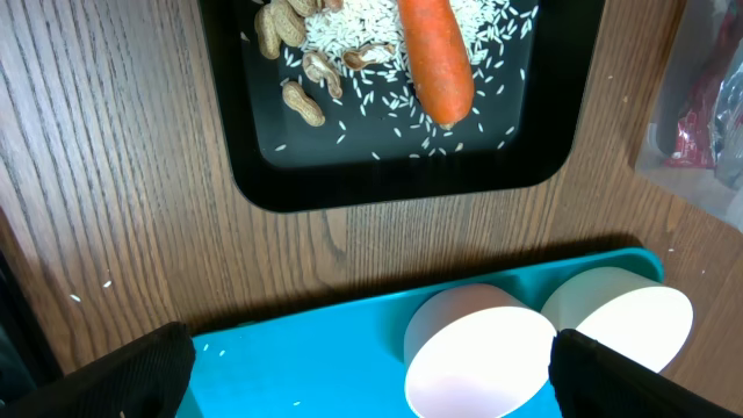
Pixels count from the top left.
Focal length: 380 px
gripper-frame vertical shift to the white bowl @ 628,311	Down by 0.119 m
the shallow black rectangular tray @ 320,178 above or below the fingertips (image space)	Above
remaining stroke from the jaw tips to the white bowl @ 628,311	0.148 m
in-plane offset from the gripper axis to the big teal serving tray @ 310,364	Left by 0.049 m and down by 0.171 m
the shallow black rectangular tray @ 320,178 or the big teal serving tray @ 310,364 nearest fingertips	The shallow black rectangular tray
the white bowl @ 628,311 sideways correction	Right by 0.192 m
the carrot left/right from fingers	Right by 0.032 m
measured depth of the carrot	0.186 m
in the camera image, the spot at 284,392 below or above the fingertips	Below
